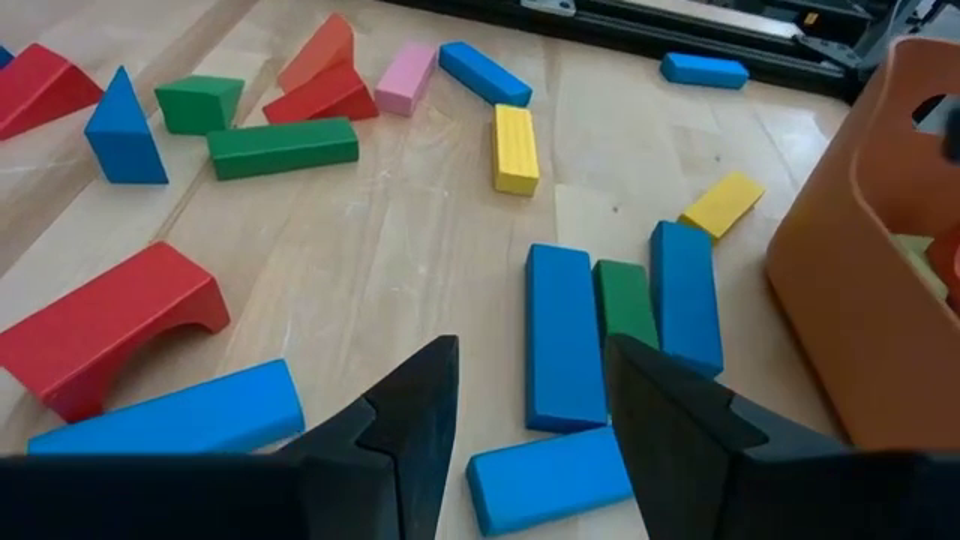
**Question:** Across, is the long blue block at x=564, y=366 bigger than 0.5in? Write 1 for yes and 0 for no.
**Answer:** 1

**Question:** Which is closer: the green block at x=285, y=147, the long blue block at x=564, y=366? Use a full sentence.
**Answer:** For the green block at x=285, y=147 versus the long blue block at x=564, y=366, closer to the camera is the long blue block.

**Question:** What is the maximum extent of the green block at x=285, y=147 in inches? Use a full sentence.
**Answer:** Measured end to end, the green block at x=285, y=147 is approximately 2.8in.

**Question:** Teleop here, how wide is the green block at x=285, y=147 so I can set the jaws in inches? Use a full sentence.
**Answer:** The physical width of the green block at x=285, y=147 comes out to 1.0in.

